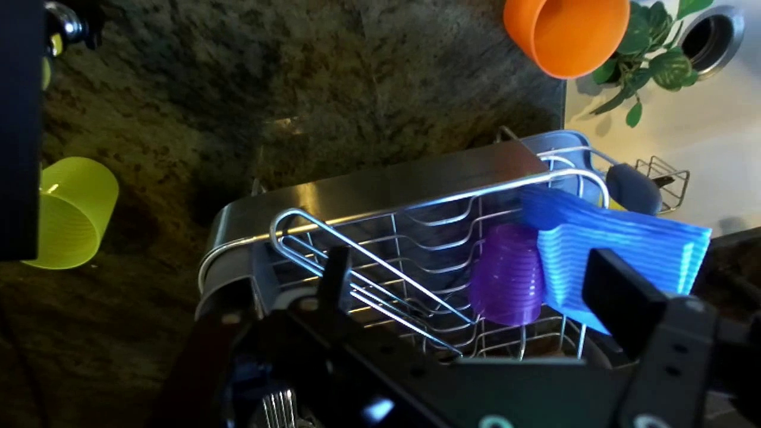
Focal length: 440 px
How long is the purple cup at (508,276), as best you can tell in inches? 4.0
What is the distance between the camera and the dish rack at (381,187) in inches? 14.5
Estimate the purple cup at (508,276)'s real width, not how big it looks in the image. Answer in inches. 2.8
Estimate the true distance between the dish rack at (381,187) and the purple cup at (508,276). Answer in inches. 6.2
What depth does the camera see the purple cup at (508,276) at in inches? 16.6
